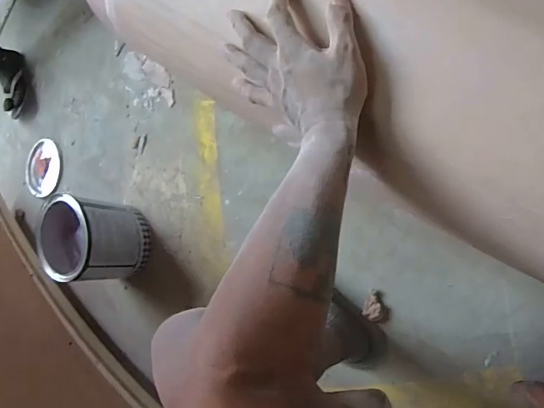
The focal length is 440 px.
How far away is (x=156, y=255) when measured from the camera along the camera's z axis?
36.15 inches

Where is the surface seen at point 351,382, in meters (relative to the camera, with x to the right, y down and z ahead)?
(0.125, 0.336, 0.769)

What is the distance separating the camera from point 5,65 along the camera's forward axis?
108.0 centimetres

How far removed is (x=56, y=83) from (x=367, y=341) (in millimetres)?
992

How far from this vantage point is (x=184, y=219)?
0.897 meters

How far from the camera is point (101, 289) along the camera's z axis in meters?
0.966

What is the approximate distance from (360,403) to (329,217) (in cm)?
25.1

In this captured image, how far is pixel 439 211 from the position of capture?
413 millimetres

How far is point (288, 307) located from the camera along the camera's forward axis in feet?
1.004

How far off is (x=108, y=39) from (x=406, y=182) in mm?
913

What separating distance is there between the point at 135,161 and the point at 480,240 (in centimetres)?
76.0

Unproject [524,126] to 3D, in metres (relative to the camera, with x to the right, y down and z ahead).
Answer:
(0.210, -0.060, 0.323)

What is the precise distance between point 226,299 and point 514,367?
0.601 meters

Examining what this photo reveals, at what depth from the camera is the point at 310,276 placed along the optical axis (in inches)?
12.68

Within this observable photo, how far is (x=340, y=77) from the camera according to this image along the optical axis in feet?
1.195

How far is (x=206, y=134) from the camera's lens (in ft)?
2.961

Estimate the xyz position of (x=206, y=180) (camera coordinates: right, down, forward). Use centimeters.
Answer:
(-13.1, -4.4, 88.4)
